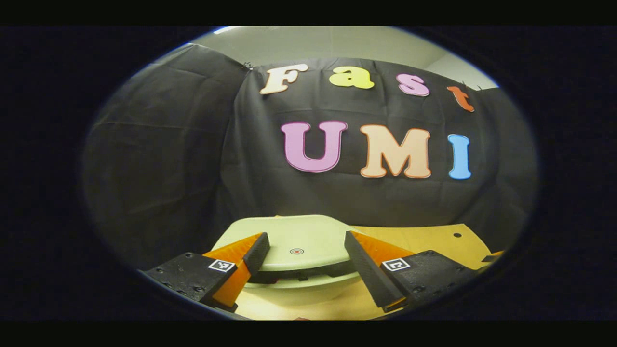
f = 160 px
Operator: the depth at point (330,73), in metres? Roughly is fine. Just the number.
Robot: 0.67
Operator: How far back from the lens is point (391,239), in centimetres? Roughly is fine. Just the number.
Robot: 57
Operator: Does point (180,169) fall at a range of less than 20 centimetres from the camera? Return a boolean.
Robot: false
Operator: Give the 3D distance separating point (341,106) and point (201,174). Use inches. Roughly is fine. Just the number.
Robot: 30
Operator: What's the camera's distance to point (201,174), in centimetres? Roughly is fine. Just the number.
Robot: 61
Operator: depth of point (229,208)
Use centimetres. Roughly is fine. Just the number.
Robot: 82
